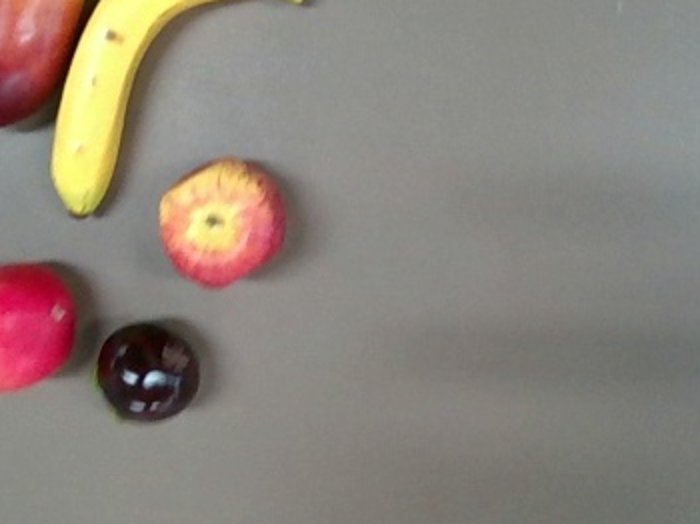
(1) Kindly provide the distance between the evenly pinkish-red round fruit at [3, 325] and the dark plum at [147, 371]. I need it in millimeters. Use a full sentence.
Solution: The segment joining the evenly pinkish-red round fruit at [3, 325] and the dark plum at [147, 371] has a length of 82 millimeters.
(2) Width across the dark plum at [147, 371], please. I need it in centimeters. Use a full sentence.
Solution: Side to side, the width of the dark plum at [147, 371] is about 5.8 centimeters.
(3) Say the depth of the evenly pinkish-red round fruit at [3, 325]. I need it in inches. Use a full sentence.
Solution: Along the camera's viewing axis, the evenly pinkish-red round fruit at [3, 325] is 16.9 inches out.
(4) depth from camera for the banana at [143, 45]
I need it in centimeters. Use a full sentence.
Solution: In camera coordinates, the banana at [143, 45] has a depth of 43.4 centimeters.
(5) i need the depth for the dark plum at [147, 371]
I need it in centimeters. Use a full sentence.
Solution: The dark plum at [147, 371] lies at roughly 44.6 centimeters from the camera.
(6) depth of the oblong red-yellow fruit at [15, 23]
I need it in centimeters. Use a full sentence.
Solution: In camera coordinates, the oblong red-yellow fruit at [15, 23] has a depth of 41.2 centimeters.
